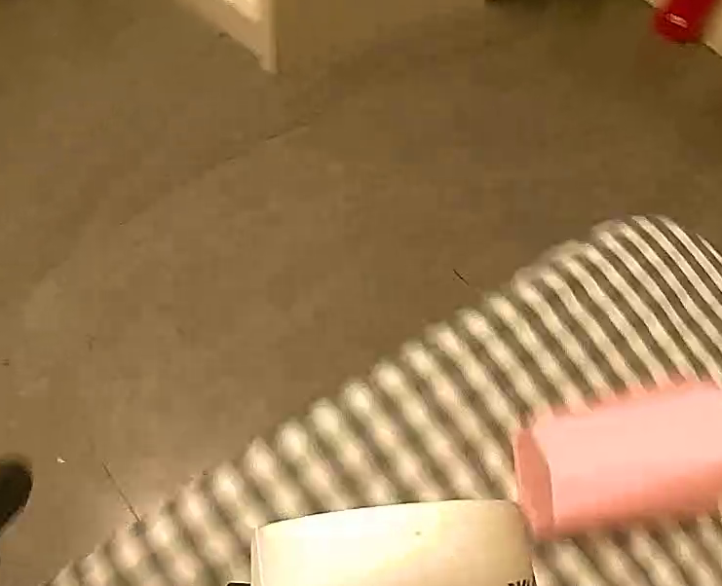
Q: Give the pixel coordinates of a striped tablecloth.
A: [651, 307]
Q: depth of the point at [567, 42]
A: I'd estimate 136.2 centimeters.
